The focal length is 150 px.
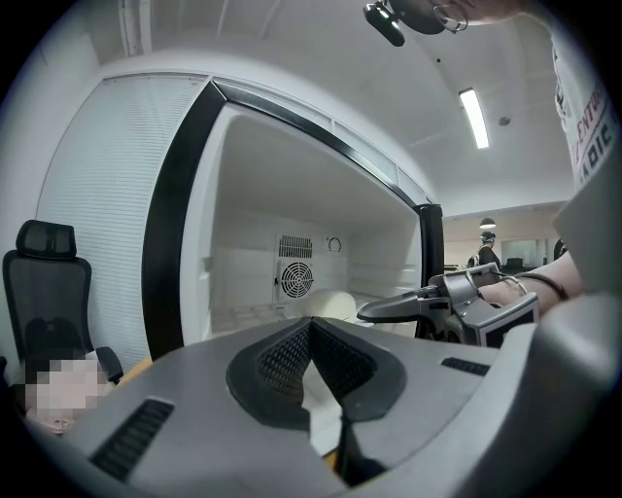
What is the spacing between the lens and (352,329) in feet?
0.28

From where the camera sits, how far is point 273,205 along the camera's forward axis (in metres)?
0.25

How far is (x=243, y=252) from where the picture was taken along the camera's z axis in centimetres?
25.9

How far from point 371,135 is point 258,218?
1723 mm

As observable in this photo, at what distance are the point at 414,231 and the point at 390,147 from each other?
1891mm

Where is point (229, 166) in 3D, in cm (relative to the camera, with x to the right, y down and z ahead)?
(-8.4, -8.3, 12.9)

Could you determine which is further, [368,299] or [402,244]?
[368,299]

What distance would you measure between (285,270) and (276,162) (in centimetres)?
22.0

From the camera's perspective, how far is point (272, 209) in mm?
266

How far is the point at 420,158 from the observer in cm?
196.9

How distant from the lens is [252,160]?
0.13 metres

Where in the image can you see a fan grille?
[293, 277]

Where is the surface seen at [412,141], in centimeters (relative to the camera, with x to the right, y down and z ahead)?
(157.8, -164.8, 171.4)

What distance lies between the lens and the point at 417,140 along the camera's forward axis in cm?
167.2

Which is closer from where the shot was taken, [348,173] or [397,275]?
[348,173]

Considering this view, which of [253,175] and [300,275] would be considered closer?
[253,175]

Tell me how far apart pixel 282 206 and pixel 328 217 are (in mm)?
107

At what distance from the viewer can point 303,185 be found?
0.582 feet
